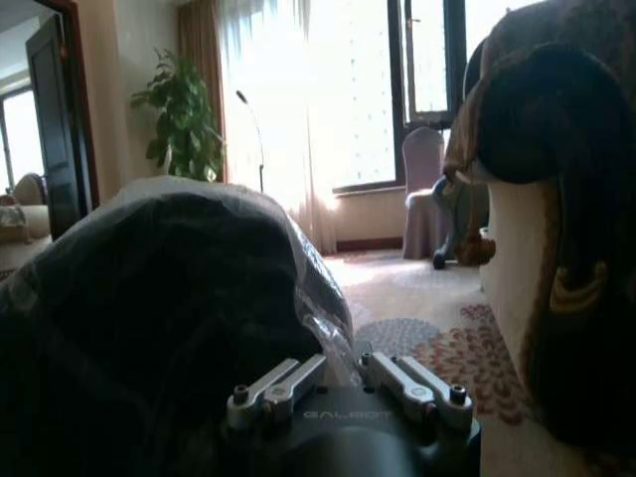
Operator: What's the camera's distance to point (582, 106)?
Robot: Looks like 0.65 metres.
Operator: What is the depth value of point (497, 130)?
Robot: It's roughly 0.69 metres from the lens.
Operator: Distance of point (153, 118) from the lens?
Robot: 3.31 metres, roughly.
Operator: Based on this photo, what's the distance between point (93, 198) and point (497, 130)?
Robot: About 3.54 metres.
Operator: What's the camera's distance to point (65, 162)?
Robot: It's about 3.21 metres away.
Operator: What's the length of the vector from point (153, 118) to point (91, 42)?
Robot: Just about 0.72 metres.
